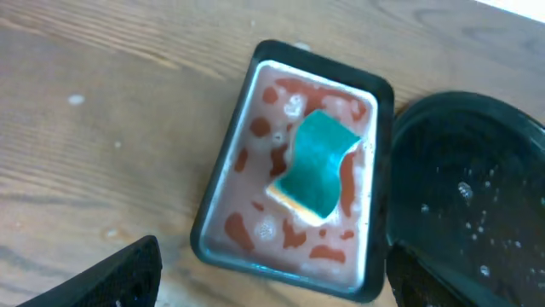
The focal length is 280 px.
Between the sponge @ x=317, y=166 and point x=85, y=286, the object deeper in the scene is the sponge @ x=317, y=166.
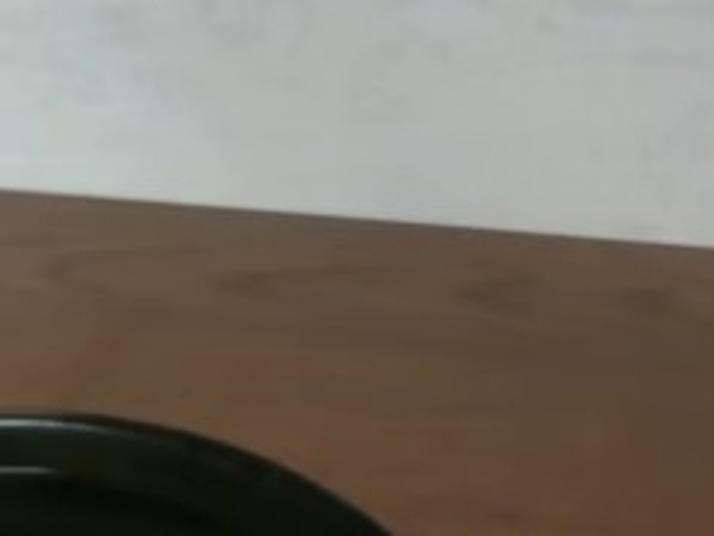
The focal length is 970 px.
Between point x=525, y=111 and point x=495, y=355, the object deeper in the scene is point x=525, y=111.
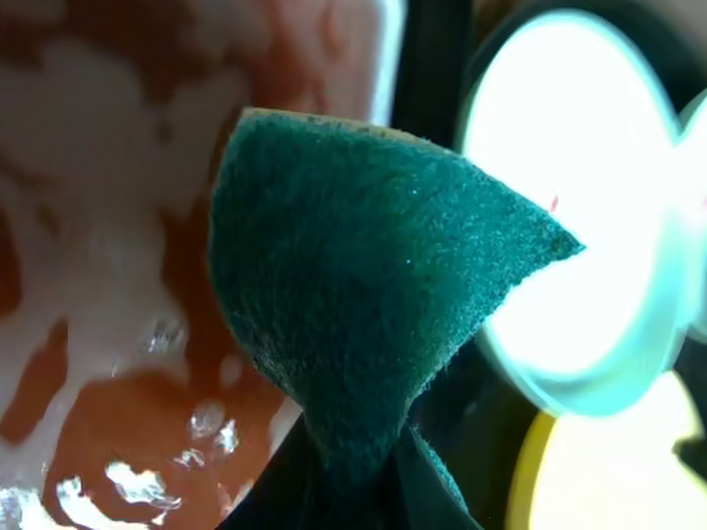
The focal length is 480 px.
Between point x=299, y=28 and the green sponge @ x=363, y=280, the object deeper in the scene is point x=299, y=28.
